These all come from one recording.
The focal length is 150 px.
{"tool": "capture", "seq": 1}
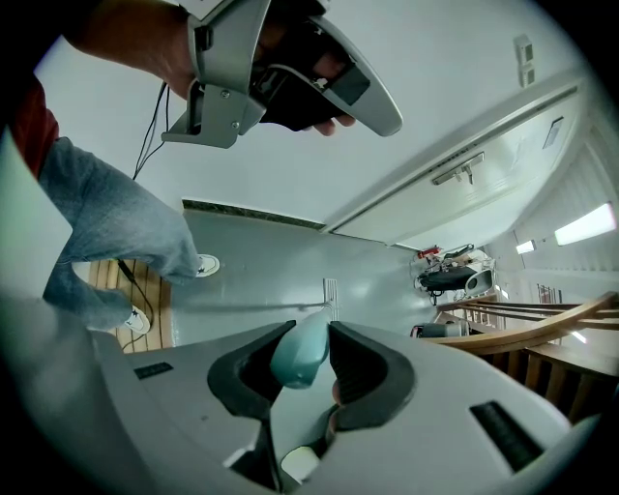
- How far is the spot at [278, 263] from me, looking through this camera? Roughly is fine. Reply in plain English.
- 41 inches.
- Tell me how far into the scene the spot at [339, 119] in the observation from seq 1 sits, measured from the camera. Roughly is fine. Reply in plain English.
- 5 inches, roughly.
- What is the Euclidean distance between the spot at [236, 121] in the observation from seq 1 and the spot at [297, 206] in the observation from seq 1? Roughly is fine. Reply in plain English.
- It comes to 39 inches.
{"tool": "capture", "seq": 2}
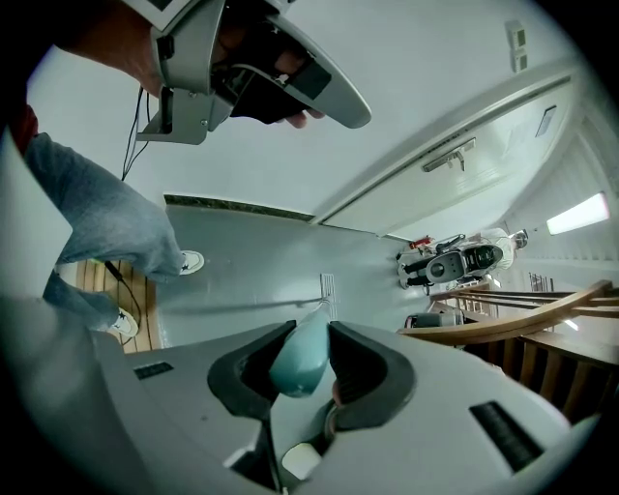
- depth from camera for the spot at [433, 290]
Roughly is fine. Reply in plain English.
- It's 100 inches away.
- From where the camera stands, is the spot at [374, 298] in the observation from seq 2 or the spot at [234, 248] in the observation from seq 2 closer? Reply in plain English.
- Pretty sure it's the spot at [234, 248] in the observation from seq 2.
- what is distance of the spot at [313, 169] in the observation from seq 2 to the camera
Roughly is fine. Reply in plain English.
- 32 inches from the camera.
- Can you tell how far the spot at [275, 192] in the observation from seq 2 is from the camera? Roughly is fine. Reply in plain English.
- Approximately 37 inches.
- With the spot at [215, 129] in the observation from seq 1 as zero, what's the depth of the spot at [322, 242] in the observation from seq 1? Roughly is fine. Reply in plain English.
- 49 inches, approximately.
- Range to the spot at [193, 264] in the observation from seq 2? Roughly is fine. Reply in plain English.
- Approximately 27 inches.
